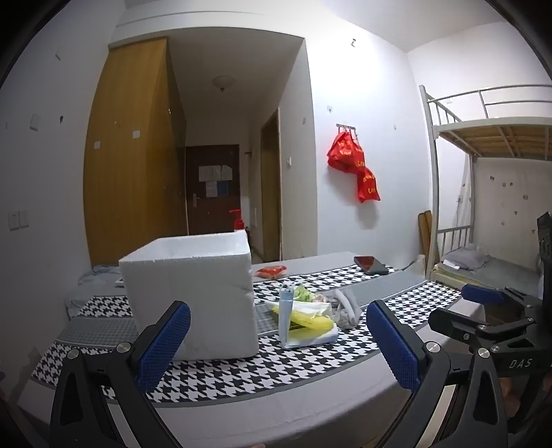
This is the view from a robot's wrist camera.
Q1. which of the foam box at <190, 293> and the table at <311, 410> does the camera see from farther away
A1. the foam box

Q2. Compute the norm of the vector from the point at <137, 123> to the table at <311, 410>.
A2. approximately 1.80m

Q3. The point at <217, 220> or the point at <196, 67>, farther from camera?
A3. the point at <217, 220>

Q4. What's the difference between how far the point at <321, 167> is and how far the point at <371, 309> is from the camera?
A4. approximately 1.45m

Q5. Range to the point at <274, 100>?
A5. approximately 2.26m

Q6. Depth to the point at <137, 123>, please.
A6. approximately 1.15m

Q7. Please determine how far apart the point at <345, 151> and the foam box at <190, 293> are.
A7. approximately 1.55m

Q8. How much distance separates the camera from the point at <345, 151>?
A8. approximately 1.46m

